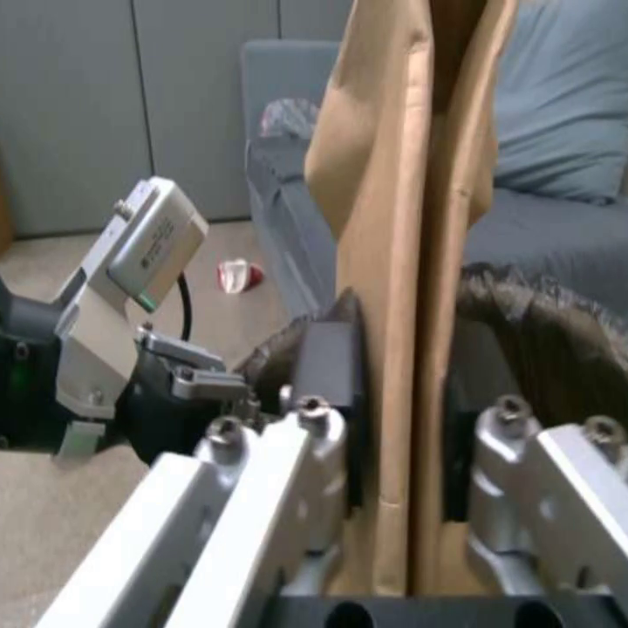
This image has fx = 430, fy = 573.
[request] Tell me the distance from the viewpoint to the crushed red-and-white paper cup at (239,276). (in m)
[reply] 1.268 m from the camera.
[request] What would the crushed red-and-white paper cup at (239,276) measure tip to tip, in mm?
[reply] 137 mm, roughly.
